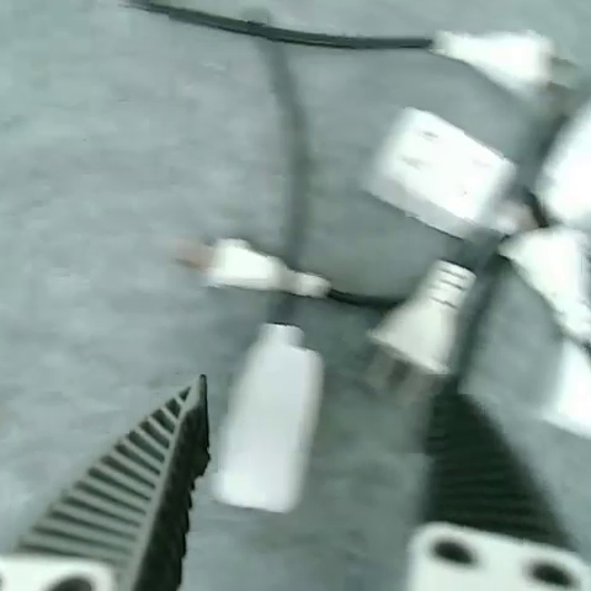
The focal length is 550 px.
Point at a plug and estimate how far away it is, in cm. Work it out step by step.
Location: (276, 393)
Endpoints: (252, 507), (289, 326)
Size in pixels = √((289 - 252)² + (507 - 326)²) = 185 px
True size ≈ 6.1 cm
Depth = focal length × true size / size in pixels = 550 × 6.1 / 185 = 18.1 cm
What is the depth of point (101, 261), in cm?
20.0
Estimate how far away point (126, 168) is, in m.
0.209
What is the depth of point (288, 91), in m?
0.222
